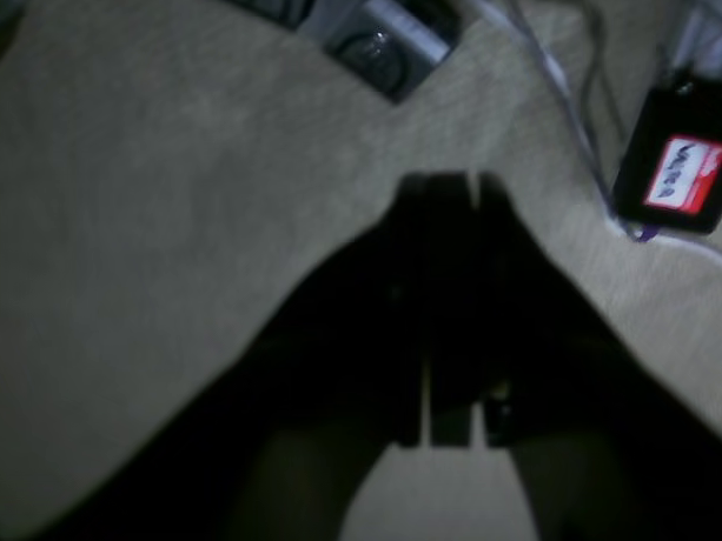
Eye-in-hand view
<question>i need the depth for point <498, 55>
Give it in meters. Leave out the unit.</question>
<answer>0.588</answer>
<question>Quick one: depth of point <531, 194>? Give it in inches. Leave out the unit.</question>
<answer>27.1</answer>
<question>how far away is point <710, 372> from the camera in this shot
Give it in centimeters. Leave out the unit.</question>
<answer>81.8</answer>
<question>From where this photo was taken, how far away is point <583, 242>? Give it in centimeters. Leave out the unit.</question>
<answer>71.9</answer>
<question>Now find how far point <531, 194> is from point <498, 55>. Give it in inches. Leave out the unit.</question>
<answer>6.6</answer>
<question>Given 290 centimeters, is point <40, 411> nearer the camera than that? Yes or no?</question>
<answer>Yes.</answer>
